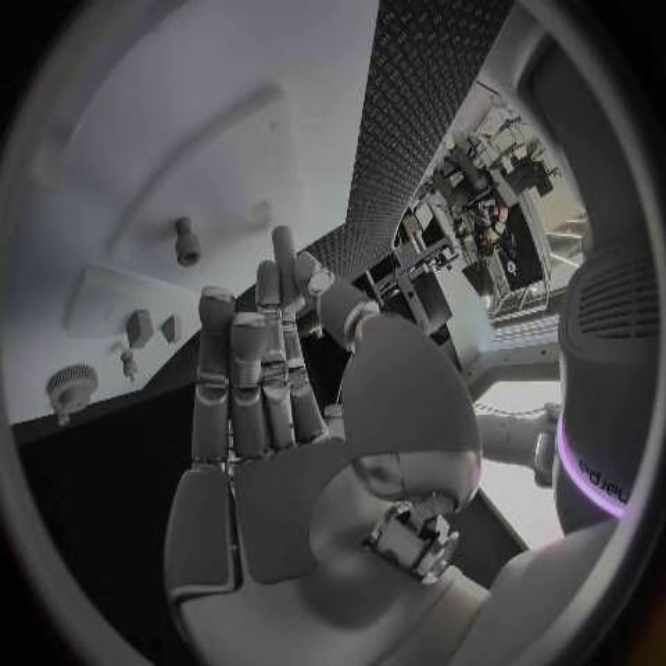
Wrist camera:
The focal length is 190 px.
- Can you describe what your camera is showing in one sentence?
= My grey robotic hand is in front of a pale surface holding a few small parts, including a gear-like piece, with a cluttered room in the background and part of a robot body with a glowing purple strip on the right.
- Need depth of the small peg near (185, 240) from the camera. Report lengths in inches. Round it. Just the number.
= 3
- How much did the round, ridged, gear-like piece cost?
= I can't tell its price from the image.
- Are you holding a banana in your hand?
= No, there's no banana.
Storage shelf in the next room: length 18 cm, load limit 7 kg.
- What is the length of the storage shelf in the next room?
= The storage shelf in the next room is 18 cm long.
